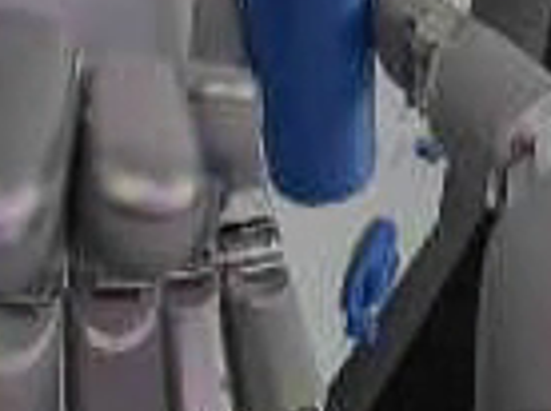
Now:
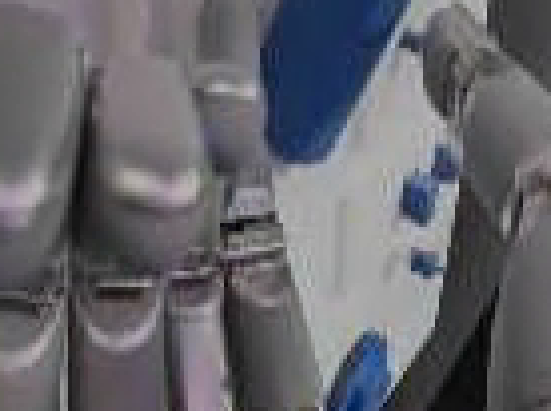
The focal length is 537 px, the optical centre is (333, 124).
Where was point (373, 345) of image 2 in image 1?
[382, 229]
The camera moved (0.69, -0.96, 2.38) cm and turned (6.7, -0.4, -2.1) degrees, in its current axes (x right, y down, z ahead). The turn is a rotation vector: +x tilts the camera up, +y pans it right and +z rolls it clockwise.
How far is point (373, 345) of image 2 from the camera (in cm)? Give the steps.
In image 1: (382, 229)
Lens distortion: too large to triangulate
Estimated depth ~ 31.5 cm
